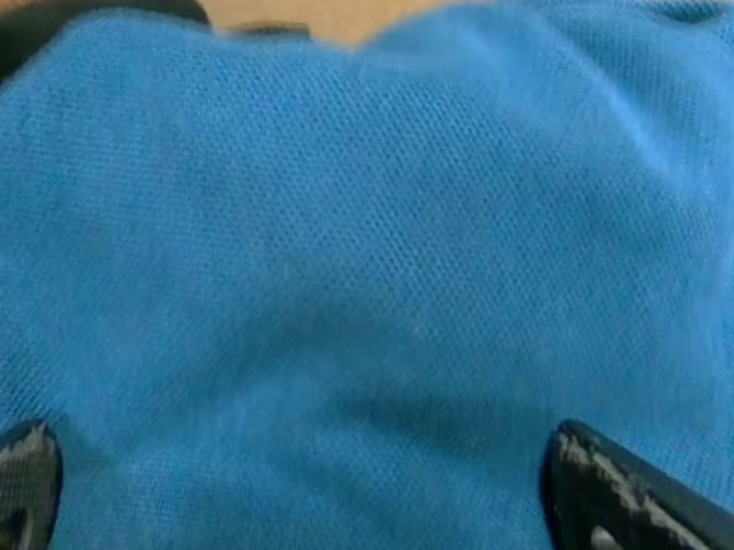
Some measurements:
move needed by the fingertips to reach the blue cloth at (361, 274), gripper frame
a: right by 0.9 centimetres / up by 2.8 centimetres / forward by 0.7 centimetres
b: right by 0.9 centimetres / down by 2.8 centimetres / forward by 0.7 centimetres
a
